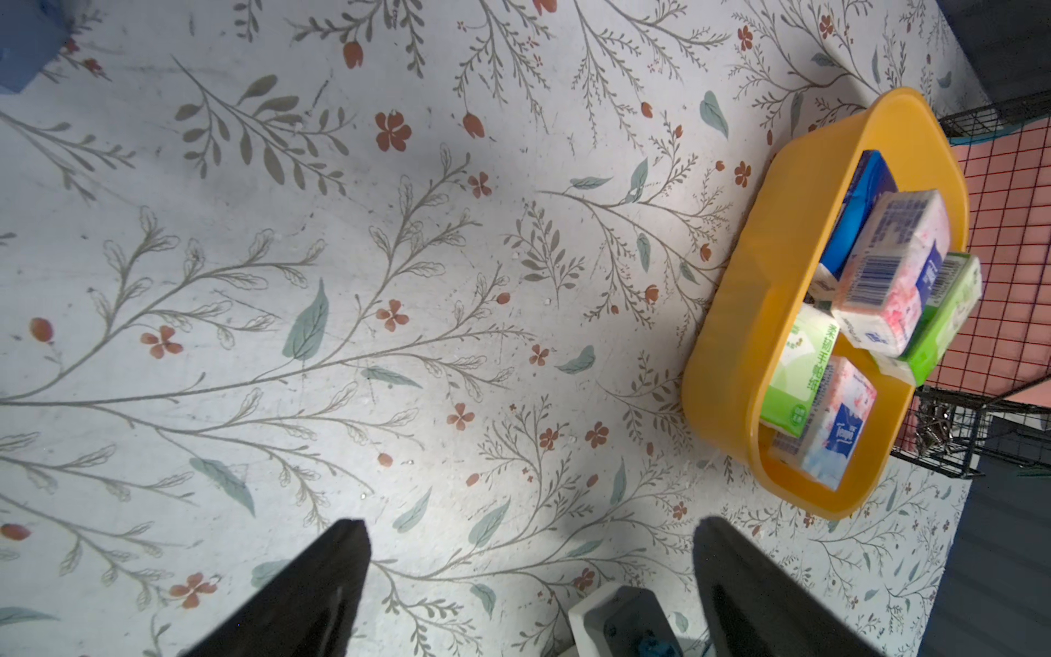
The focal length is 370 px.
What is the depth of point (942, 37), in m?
0.341
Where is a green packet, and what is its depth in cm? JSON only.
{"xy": [815, 329], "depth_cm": 21.6}
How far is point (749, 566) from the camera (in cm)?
7.4
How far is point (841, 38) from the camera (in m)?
0.285
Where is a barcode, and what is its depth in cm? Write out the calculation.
Location: (870, 286)
Opposite edges: (864, 304), (882, 256)
Apparent span = sqrt((882 - 864)^2 + (304 - 256)^2) = 51 px
Actual span ≈ 2.8 cm
Depth = focal length * actual span / apparent span = 370 * 2.8 / 51 = 20.3 cm
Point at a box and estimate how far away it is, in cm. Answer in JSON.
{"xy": [899, 252], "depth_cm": 20.0}
